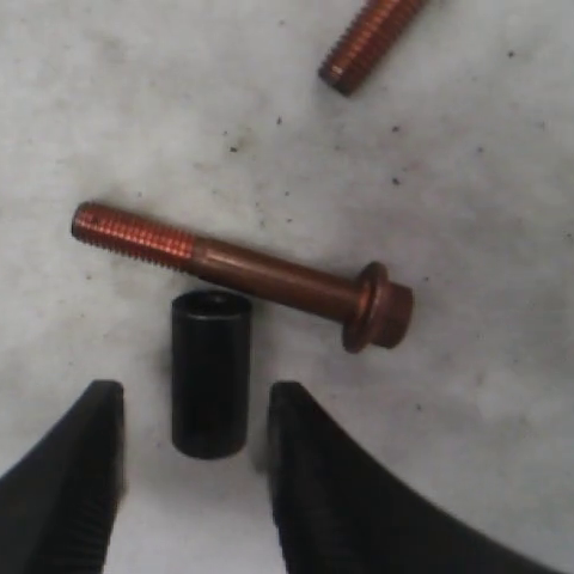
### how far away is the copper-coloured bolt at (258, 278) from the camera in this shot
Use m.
0.124 metres.

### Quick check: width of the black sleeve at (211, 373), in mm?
17 millimetres.

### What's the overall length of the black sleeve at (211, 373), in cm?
3.8 centimetres.

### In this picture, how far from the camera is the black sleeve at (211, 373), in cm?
12.6 centimetres.

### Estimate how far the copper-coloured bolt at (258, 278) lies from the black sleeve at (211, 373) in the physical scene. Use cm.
2.3 centimetres.

